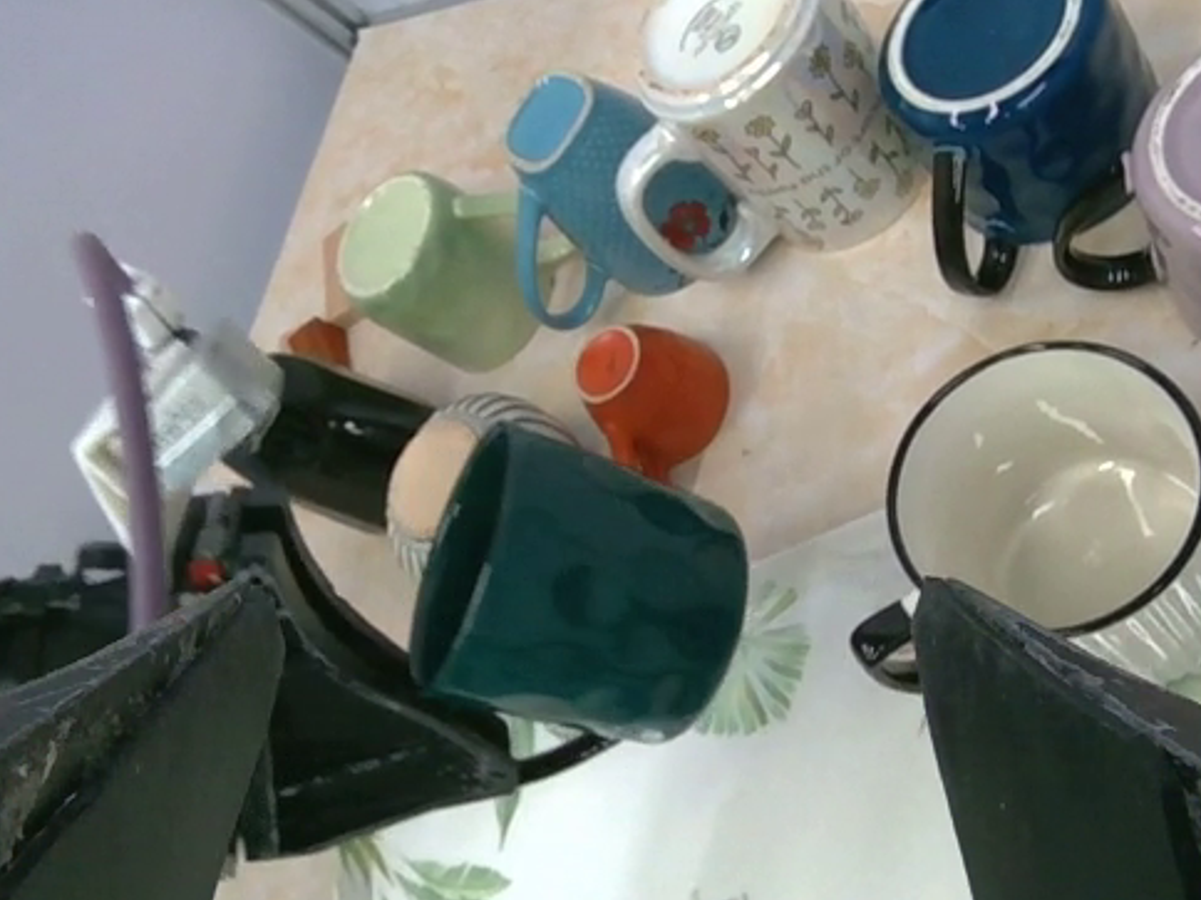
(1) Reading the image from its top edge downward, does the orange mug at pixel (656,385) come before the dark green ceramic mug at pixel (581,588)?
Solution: yes
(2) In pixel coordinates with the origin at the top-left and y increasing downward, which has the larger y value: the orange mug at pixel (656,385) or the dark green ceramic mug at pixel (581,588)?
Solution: the dark green ceramic mug
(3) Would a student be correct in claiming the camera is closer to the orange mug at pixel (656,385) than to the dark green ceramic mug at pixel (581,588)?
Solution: no
